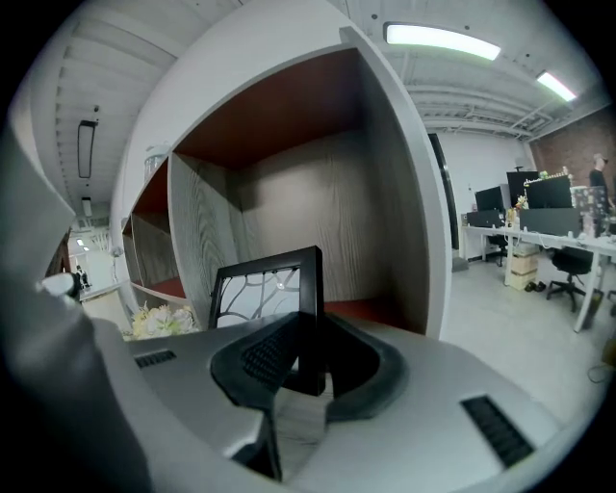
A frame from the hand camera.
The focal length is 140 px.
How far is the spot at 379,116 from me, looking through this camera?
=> Approx. 3.7 inches.
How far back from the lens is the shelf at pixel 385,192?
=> Approx. 6.1 inches.
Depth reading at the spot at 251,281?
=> Approx. 5.3 inches.
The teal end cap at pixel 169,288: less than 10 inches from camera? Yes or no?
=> Can't see any teal end cap.
